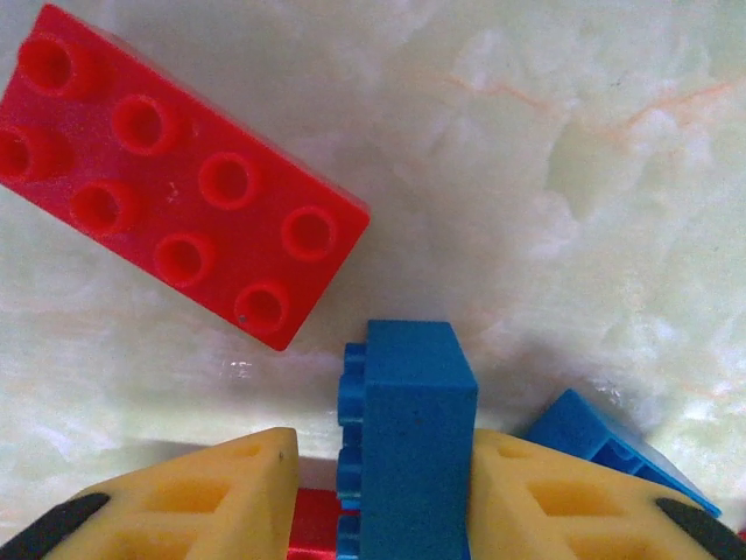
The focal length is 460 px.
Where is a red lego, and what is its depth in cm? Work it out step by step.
Position in the image: (114, 151)
Endpoints: (119, 254), (209, 108)
Apparent size = sqrt((209 - 119)^2 + (254 - 108)^2) = 172 px
Actual size: about 3.1 cm
Depth = focal length * actual size / apparent size = 460 * 3.1 / 172 = 8.3 cm
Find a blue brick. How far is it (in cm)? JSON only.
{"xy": [408, 384], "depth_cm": 7.6}
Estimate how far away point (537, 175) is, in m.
0.099
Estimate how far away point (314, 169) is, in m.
0.098
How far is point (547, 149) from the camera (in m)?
0.098
